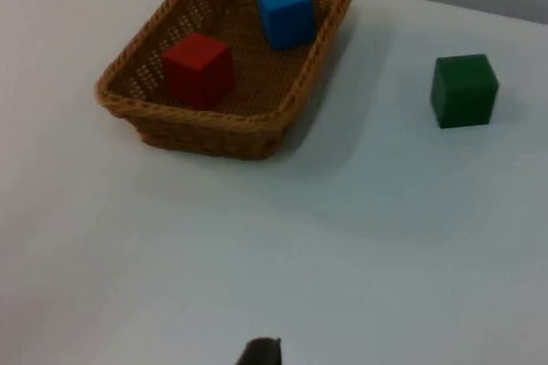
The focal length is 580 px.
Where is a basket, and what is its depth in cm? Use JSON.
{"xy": [214, 5], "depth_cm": 70.2}
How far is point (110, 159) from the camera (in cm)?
57.1
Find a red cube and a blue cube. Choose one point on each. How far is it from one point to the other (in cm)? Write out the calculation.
Red cube: at (198, 70), depth ≈ 55.6 cm
Blue cube: at (284, 2), depth ≈ 62.3 cm
Difference in the image plane ≈ 11.9 cm
Depth difference = 62.3 − 55.6 = 6.7 cm
Straight-line distance = √(difference in the image plane² + depth difference²) = √(11.9² + 6.7²) = 13.7 cm
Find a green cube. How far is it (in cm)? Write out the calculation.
Pixel: (465, 86)
Edge pixels: (461, 56), (467, 124)
Size in pixels = √((467 − 461)² + (124 − 56)²) = 68 px
Actual size ≈ 6.5 cm
Distance = focal length × actual size ÷ size in pixels = 580 × 6.5 ÷ 68 = 55.4 cm
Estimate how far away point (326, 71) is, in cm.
64.7
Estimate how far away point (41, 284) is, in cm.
47.9
